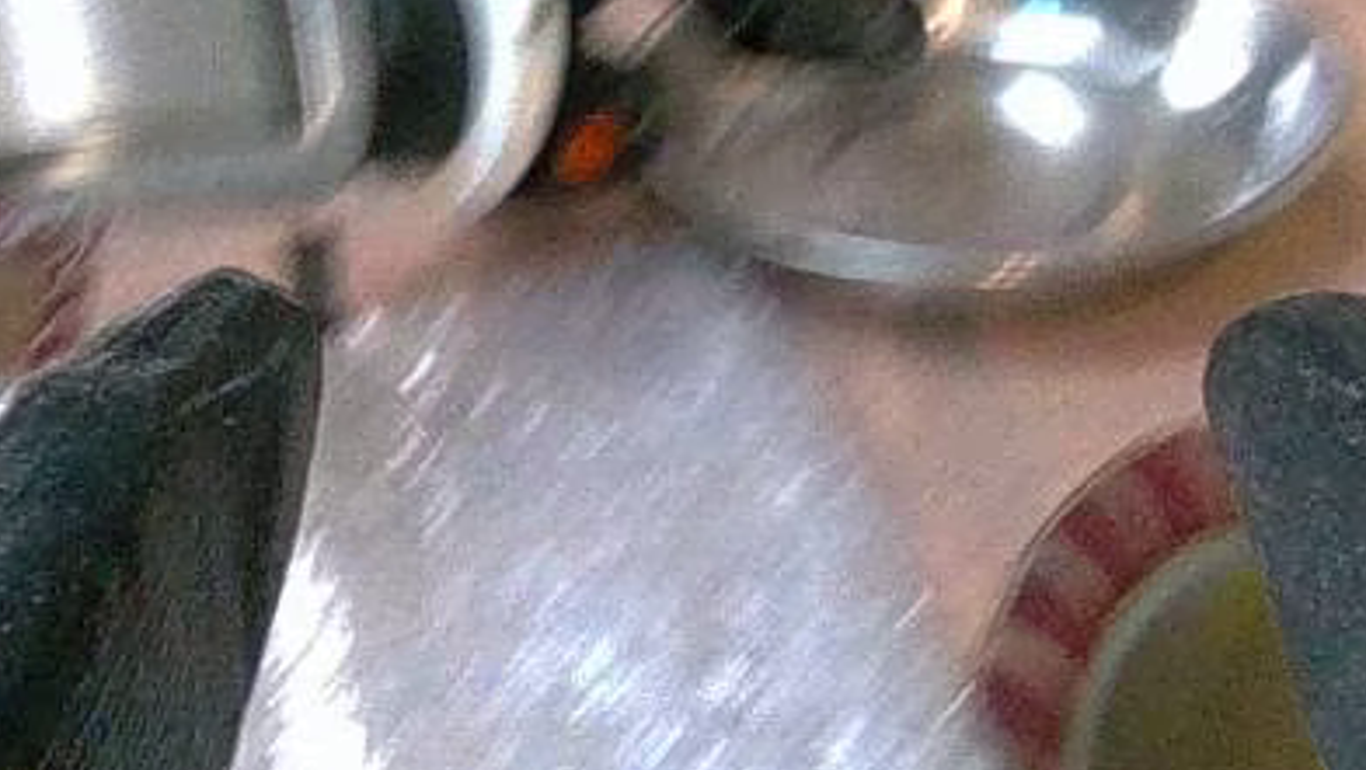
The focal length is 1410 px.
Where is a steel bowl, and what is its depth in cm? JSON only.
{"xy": [1123, 92], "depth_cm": 34.1}
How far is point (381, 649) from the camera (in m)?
0.22
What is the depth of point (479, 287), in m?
0.30
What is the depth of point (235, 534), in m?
0.08
